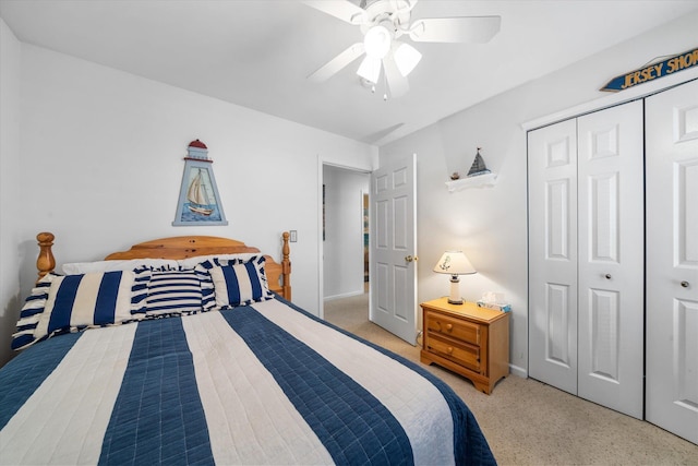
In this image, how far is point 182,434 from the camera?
0.68 metres

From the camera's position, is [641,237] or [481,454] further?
[641,237]

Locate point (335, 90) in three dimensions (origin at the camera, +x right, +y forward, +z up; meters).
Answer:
(-0.12, 2.23, 1.24)

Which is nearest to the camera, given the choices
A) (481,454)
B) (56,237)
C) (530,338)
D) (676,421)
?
(481,454)

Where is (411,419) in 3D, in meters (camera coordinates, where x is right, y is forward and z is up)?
(0.19, 0.77, -0.55)

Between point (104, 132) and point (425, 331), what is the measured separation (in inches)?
121

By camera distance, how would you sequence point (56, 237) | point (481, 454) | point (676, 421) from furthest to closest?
point (56, 237) > point (676, 421) > point (481, 454)

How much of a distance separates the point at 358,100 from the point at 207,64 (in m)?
1.24

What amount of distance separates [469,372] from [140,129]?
3264mm

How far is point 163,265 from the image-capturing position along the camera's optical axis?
191cm

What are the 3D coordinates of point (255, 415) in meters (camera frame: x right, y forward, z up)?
(-0.27, 0.75, -0.53)

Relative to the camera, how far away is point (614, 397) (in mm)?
1729

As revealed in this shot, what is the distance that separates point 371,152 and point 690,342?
3198mm

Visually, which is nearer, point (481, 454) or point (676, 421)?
point (481, 454)

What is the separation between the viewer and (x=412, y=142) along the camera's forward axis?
312 centimetres

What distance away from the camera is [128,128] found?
202 centimetres

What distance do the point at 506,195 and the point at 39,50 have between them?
11.9 feet

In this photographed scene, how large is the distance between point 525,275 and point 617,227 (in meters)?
0.67

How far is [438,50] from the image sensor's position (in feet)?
5.68

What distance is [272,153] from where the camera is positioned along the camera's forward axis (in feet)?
9.01

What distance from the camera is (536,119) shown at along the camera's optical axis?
2.06 meters

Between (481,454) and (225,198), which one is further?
(225,198)

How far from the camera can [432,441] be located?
2.56ft
